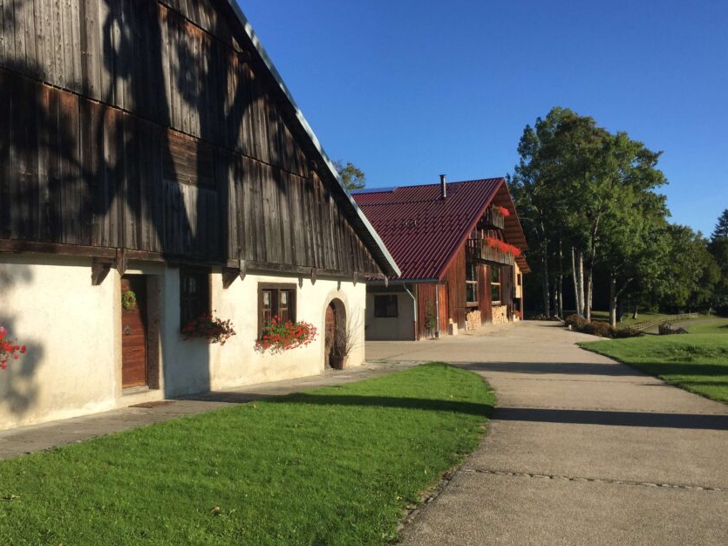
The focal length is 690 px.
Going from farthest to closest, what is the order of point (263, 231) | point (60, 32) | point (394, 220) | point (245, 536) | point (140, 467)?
point (394, 220), point (263, 231), point (60, 32), point (140, 467), point (245, 536)

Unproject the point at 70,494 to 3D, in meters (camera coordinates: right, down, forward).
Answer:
(-2.36, 1.78, 5.42)

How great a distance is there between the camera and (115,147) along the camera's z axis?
34.5 feet

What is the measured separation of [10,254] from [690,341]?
25.3 metres

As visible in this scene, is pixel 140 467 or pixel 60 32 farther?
pixel 60 32

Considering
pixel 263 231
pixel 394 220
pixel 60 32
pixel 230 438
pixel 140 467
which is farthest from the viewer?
pixel 394 220

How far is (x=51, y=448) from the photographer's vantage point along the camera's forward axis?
23.9 feet

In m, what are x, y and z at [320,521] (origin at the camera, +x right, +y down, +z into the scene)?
(-0.32, 1.83, 5.06)

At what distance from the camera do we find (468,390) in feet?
44.4

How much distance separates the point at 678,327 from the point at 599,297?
93.4 ft

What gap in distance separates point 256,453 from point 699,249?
75231 mm

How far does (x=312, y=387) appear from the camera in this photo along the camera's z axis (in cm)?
1376

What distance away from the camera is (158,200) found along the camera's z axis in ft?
37.6

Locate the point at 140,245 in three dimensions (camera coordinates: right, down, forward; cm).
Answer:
(-360, -44, 1095)

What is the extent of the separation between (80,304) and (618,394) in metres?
9.94

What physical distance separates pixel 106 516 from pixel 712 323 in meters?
63.4

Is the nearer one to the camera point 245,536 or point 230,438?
point 245,536

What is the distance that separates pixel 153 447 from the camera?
24.2 feet

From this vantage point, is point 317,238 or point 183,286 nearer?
point 183,286

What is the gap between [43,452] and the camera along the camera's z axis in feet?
23.0

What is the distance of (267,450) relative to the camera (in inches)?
289

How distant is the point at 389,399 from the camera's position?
11.6 meters

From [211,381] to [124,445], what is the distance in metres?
5.83
